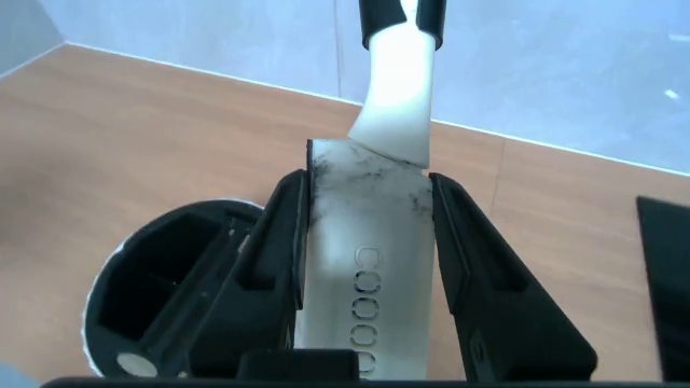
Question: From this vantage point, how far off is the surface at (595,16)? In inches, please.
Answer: Approx. 17.0 in

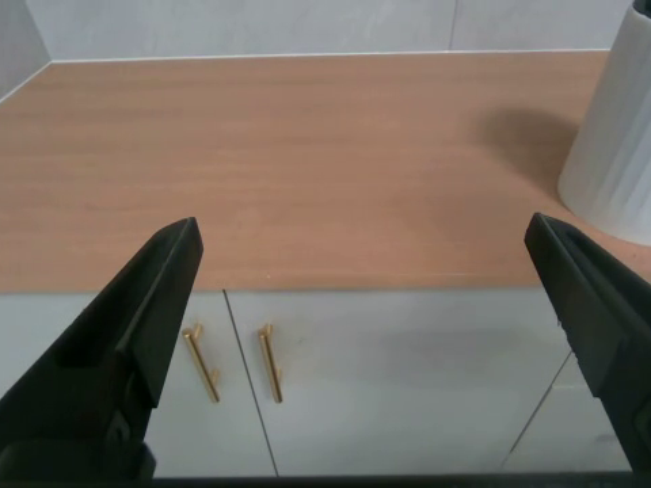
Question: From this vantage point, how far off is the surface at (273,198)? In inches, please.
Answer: Approx. 19.8 in

